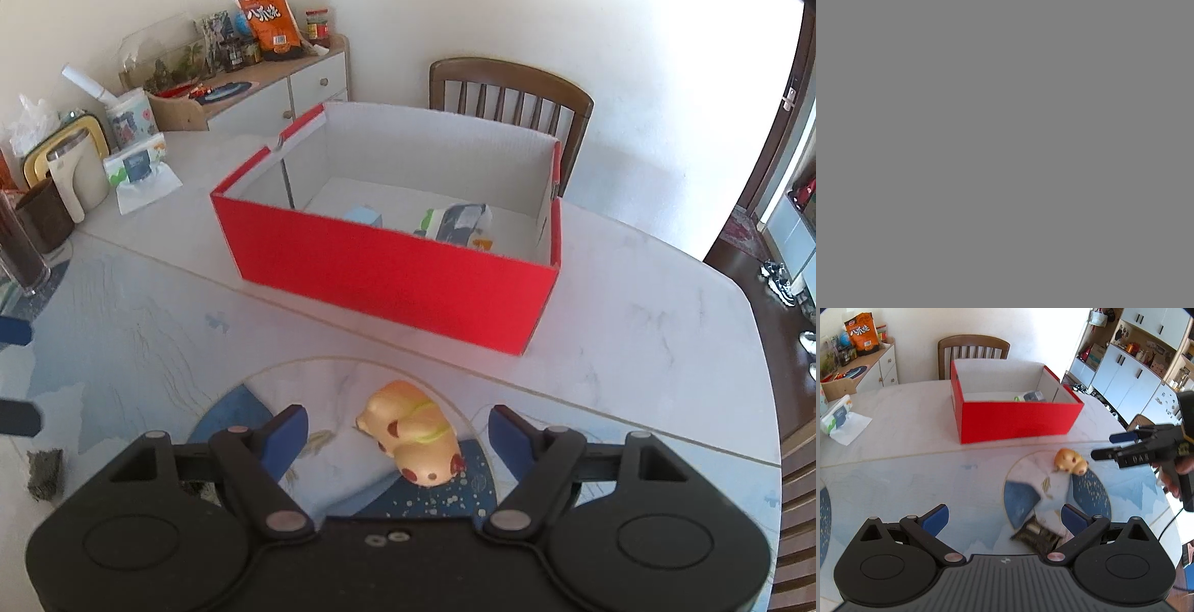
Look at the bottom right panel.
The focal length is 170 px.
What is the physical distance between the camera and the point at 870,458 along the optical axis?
28.4 cm

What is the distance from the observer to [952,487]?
294 mm

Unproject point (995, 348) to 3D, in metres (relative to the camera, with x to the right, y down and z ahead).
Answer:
(-0.064, -0.724, 0.937)

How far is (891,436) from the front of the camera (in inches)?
12.97

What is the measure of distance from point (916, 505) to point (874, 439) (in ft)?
0.67

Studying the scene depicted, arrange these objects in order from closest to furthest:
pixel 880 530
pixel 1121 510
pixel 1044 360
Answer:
pixel 880 530
pixel 1121 510
pixel 1044 360

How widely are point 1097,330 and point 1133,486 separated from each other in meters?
3.01

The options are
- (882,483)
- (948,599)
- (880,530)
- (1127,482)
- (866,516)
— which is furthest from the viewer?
(1127,482)

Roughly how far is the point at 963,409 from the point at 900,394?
30.4 cm

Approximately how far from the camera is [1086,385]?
2435mm

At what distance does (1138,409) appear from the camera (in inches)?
65.07

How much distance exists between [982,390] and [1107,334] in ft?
9.26

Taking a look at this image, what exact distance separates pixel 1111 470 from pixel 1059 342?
111.2cm

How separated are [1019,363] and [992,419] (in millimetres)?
249

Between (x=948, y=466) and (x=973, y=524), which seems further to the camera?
(x=948, y=466)

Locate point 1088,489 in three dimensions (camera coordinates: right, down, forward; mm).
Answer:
(184, 59, 351)

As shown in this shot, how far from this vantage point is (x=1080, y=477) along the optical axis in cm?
36.5

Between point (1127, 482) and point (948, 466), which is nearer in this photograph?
point (948, 466)

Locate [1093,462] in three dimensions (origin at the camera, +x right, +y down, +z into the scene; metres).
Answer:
(0.224, -0.001, 0.406)

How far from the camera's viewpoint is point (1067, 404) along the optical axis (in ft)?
1.12

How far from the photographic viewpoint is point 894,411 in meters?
0.38

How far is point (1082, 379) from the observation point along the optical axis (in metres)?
2.48

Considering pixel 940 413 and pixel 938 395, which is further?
pixel 938 395
